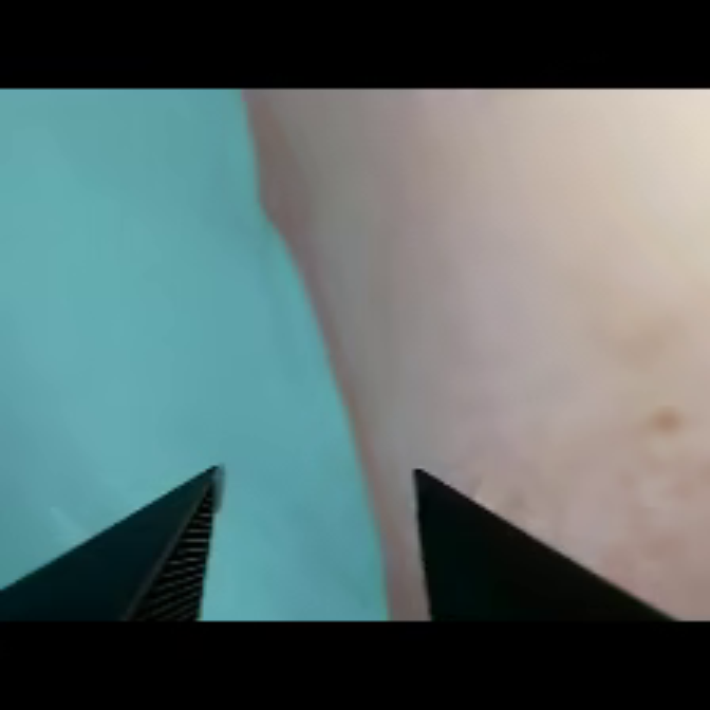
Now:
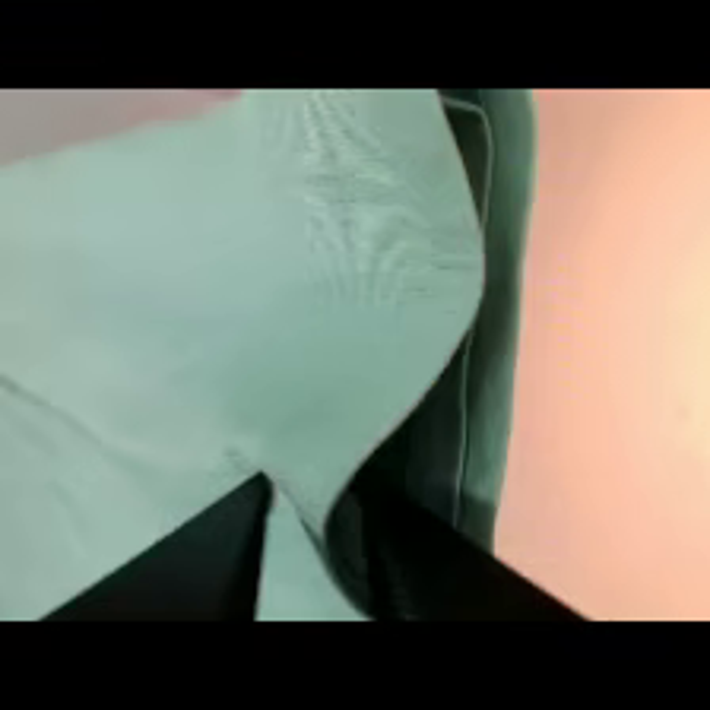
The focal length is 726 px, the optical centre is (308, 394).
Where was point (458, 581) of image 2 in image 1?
on the gripper
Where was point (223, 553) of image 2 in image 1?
on the gripper
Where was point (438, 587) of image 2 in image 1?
on the gripper
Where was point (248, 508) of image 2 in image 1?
on the gripper
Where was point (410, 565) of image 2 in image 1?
on the gripper
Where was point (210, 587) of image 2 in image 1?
on the gripper
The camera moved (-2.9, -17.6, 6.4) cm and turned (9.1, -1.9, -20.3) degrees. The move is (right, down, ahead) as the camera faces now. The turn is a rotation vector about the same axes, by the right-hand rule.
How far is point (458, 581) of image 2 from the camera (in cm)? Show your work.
Match in image 1: it moves with the camera, so can't triangulate
Depth ≈ 13.4 cm
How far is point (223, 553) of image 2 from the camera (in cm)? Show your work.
Match in image 1: it moves with the camera, so can't triangulate
Depth ≈ 14.5 cm
